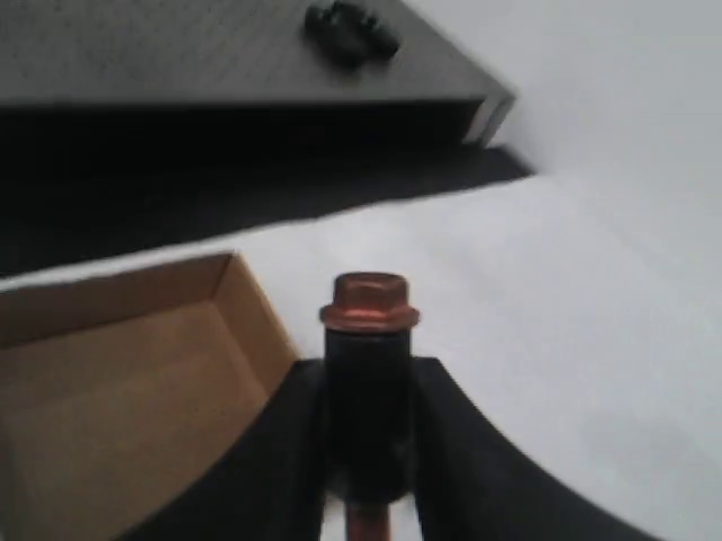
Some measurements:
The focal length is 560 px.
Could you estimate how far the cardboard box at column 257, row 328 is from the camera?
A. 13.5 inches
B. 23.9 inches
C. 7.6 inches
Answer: A.
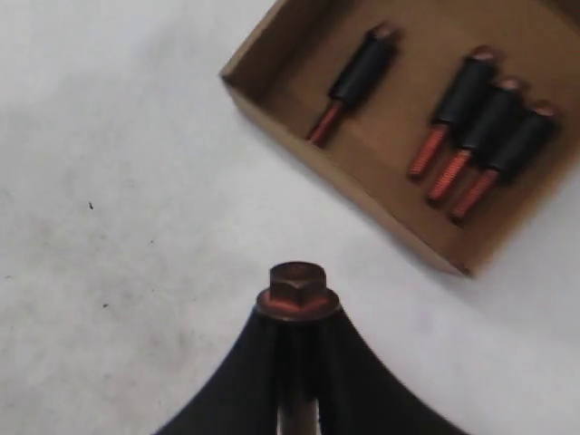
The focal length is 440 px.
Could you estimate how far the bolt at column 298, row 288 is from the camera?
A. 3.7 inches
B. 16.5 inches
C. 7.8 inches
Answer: A.
